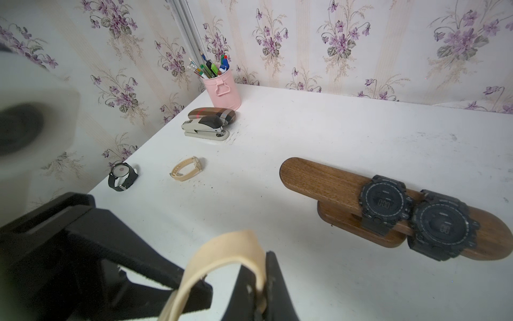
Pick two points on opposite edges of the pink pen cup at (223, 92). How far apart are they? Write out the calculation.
Real size ≈ 8.5 cm
Opposite edges: (210, 97), (236, 88)
Size in pixels = √((236 − 210)² + (97 − 88)²) = 28 px
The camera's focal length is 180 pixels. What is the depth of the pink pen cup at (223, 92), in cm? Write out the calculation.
Distance = focal length × real size ÷ size in pixels = 180 × 8.5 ÷ 28 = 54.6 cm
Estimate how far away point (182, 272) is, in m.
0.10
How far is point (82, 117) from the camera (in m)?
0.50
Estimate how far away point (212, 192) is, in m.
0.40
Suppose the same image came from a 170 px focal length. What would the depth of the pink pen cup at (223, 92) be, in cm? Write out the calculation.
Distance = focal length × real size ÷ size in pixels = 170 × 8.5 ÷ 28 = 51.6 cm
